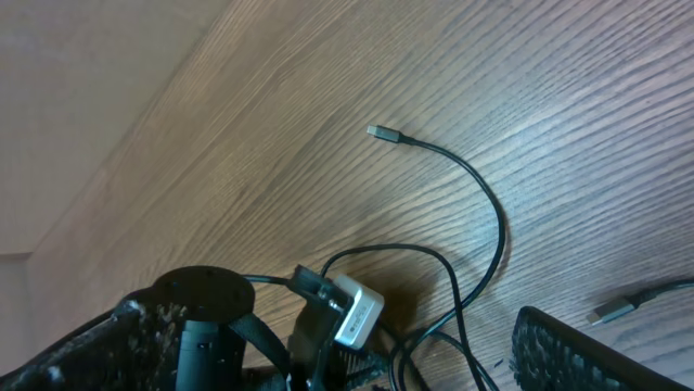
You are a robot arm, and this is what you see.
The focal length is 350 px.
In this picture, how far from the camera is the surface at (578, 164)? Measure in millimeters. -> 263 mm
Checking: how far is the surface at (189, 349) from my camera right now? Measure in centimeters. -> 17.8 cm
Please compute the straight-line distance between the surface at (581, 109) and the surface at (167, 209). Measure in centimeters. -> 55.8 cm
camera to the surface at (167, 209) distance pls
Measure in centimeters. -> 56.3 cm
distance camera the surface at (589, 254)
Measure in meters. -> 0.257 m
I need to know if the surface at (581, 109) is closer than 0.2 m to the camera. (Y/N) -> N
